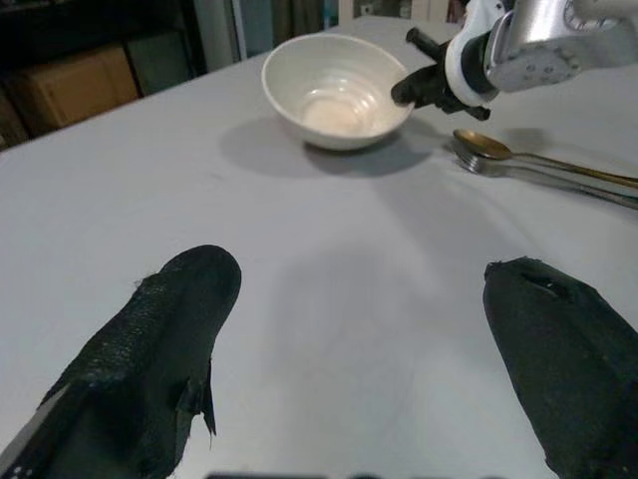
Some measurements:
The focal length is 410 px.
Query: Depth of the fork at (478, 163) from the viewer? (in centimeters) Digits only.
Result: 42.0
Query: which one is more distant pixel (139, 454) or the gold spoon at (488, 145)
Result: gold spoon at (488, 145)
